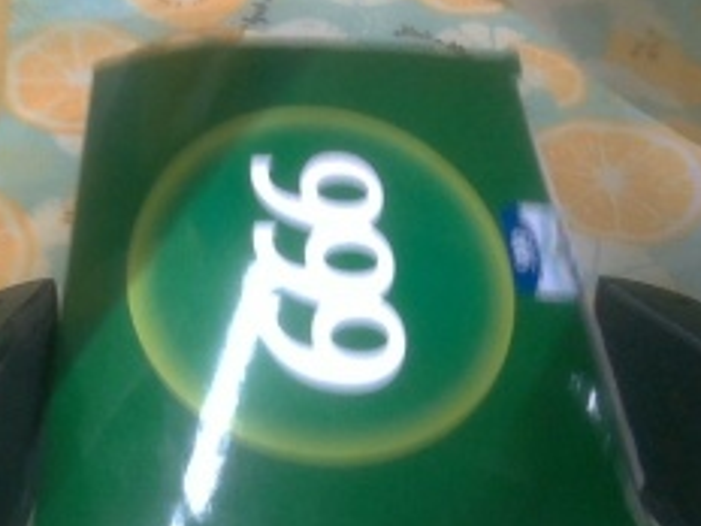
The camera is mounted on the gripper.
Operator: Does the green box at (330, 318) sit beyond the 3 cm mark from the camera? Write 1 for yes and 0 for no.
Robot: 1
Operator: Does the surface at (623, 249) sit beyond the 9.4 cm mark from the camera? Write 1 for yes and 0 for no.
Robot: 1
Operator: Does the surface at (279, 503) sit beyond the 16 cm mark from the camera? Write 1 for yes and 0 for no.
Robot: 0
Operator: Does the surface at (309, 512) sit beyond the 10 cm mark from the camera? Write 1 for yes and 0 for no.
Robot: 0
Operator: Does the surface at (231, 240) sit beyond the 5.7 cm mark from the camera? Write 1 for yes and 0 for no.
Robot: 1
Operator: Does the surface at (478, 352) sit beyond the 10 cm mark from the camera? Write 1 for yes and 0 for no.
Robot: 0
